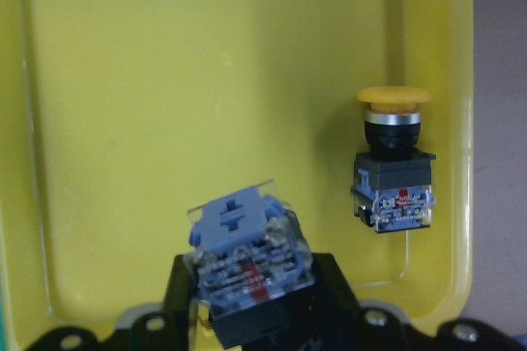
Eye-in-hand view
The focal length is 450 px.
Input: Using the camera on my hand, how far up or down is the yellow tray seen at <177, 42> from where I point (cm)?
Output: Just 9.0cm up.
Input: Quick one: lateral offset from the jaws to the smooth yellow-capped button seen at <388, 100> (cm)?
Output: Around 7.7cm right.
Input: how far forward along the gripper's axis is the yellow tray seen at <177, 42> relative to the finger tips
Use cm.
Output: 9.7cm in the pointing direction.
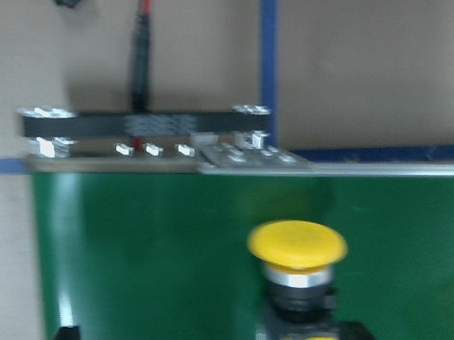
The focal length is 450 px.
Input: Using the camera on my hand, how far up or down is the yellow button seen at <299, 246> from where I point (cm)?
Output: Just 2.0cm up.
Input: Quick one: lateral offset from the jaws to the yellow button seen at <299, 246> (cm)?
Output: Around 4.6cm right.
Input: how far forward along the gripper's axis is the yellow button seen at <299, 246> relative to the finger tips
Use cm.
Output: 4.8cm in the pointing direction.
